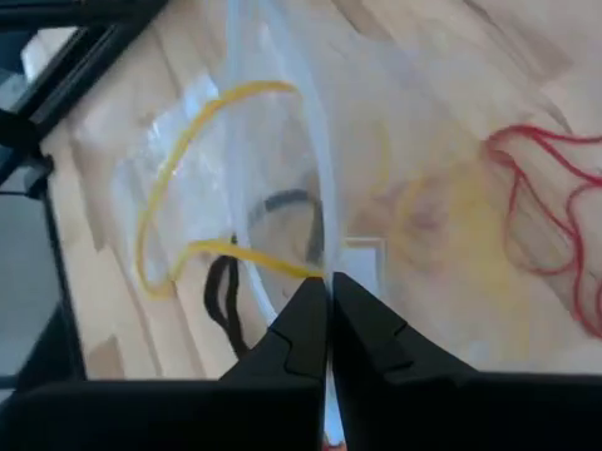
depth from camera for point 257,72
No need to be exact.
The camera is 0.35 m from point 257,72.
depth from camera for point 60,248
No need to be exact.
The camera is 0.46 m from point 60,248.
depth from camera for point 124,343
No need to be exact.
The camera is 0.38 m from point 124,343.
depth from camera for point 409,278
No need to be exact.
The camera is 0.27 m from point 409,278.
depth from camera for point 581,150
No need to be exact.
The camera is 0.23 m from point 581,150.
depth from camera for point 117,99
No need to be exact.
The camera is 0.46 m from point 117,99.
